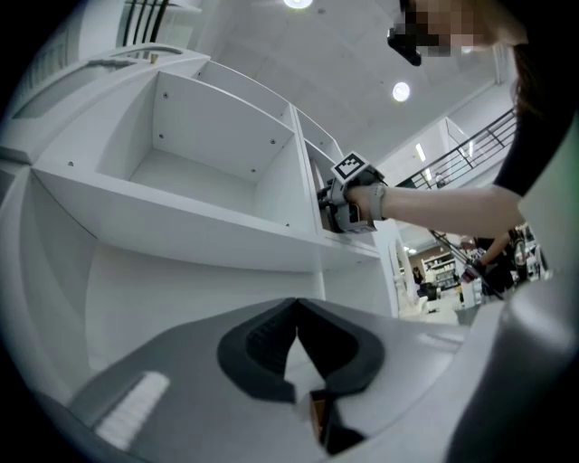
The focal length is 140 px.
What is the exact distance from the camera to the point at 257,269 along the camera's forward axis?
1.226 feet

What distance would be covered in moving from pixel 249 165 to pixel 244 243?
344 mm

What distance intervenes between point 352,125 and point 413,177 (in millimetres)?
2745

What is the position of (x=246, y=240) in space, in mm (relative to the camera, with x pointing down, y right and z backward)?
(12, -60, -174)

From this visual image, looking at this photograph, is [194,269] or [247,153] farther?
[247,153]

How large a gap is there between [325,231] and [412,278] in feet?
6.355

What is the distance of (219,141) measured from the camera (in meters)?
0.327

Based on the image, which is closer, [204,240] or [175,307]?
[204,240]

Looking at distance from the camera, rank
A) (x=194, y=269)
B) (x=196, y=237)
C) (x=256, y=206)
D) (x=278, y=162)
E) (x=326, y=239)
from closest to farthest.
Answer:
1. (x=196, y=237)
2. (x=326, y=239)
3. (x=194, y=269)
4. (x=278, y=162)
5. (x=256, y=206)

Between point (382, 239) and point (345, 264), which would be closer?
point (345, 264)

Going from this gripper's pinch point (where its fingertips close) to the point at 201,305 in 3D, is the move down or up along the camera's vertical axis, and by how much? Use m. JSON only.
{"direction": "down", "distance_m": 0.118}

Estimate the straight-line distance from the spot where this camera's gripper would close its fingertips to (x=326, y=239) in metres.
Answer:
0.128

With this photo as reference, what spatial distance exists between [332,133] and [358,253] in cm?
470.2

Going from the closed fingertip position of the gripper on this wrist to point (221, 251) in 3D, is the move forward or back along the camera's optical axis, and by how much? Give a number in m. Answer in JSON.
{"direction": "forward", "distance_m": 0.106}

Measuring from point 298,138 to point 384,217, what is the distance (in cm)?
29.1

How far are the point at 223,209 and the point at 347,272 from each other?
1.484 feet

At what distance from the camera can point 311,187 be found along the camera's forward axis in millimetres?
260

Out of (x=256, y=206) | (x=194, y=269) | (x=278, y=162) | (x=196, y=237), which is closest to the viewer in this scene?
(x=196, y=237)

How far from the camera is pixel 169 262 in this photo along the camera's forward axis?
0.248 meters

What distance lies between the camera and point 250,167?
431 mm

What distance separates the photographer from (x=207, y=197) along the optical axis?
1.187ft

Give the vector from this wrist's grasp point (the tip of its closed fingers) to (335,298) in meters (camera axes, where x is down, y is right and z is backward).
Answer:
(0.199, 0.153, -0.356)

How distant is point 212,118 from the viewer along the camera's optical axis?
0.263 meters

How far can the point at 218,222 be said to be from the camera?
127 millimetres

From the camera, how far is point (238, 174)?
17.78 inches

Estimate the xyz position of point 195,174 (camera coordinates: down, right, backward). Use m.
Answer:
(-0.180, -0.301, -0.358)

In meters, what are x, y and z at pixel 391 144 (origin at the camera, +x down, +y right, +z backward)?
(-2.912, 3.310, -3.498)
